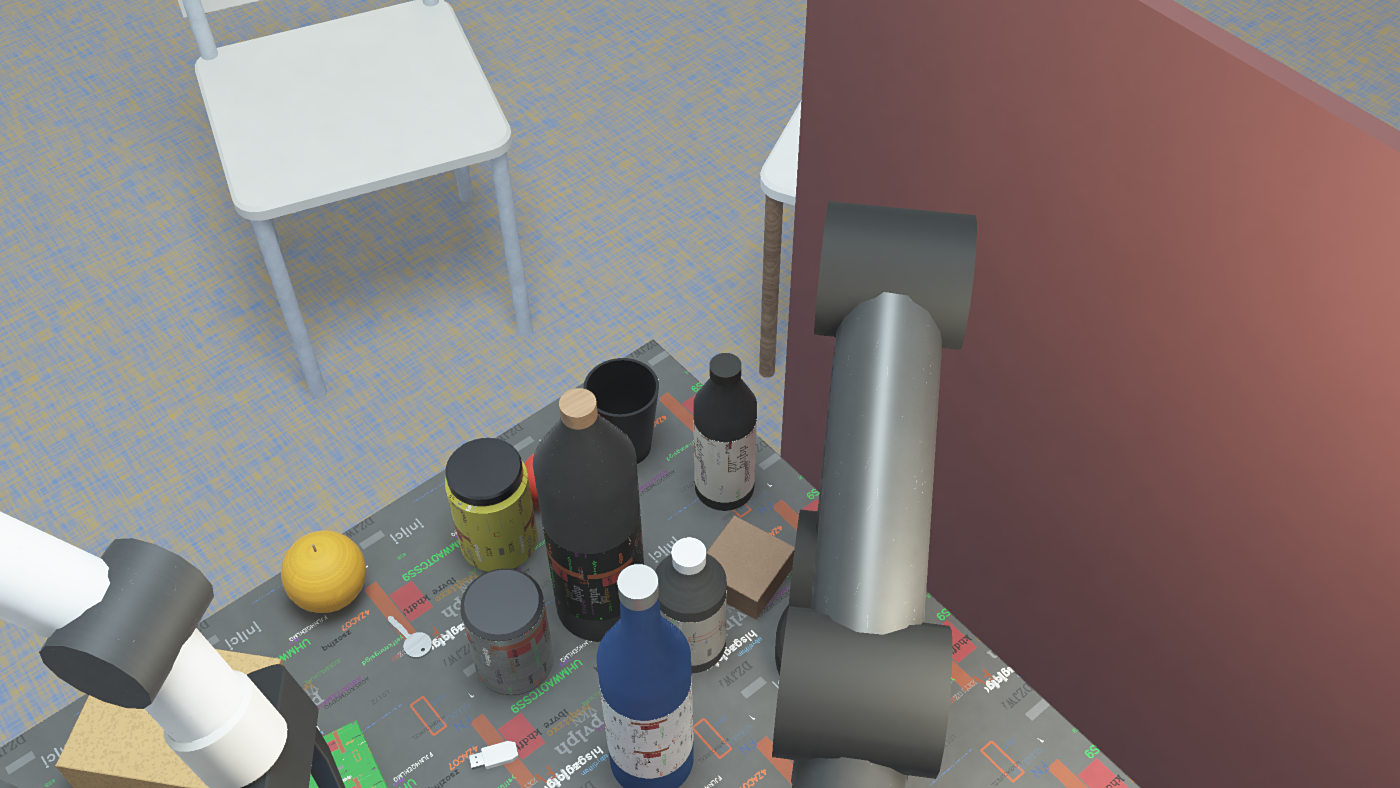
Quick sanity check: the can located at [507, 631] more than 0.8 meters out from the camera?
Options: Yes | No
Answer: Yes
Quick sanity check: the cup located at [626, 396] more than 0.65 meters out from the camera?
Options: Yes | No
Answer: Yes
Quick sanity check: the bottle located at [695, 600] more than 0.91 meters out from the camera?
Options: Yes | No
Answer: Yes
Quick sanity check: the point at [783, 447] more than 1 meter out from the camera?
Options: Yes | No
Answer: Yes
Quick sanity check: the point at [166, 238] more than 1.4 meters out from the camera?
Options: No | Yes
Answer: Yes
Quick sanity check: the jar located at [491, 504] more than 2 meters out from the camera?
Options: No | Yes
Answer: No
